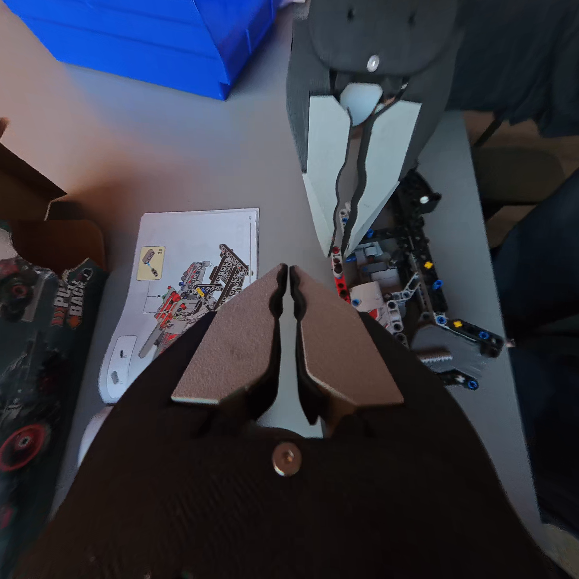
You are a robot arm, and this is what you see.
(1) Am I right that the spot at (157, 409) is closer to the camera than the blue bin near (150, 40), or not?
Solution: Yes
(2) The open instruction booklet near (200, 238) is how far from the camera in centimeters? Leave out the unit.
Solution: 25.7
(3) Is the separation between the spot at (391, 197) and the camera under 51 centimetres?
Solution: Yes
(4) Of the spot at (442, 204) and the spot at (350, 117), which lies nearer to the camera?
Solution: spot at (350, 117)
(5) Checking: how far is the open instruction booklet near (200, 238) from the blue bin near (150, 40) in centimeters? Leave out the unit.
Solution: 23.1
(6) Estimate, in the real 3D scene, the distance from the spot at (350, 117) to the spot at (58, 454). [centimeters] Leave out the unit.
Solution: 32.3
(7) What distance is the spot at (557, 136) from the camera at in centimeters? Leave out the unit.
Solution: 28.7
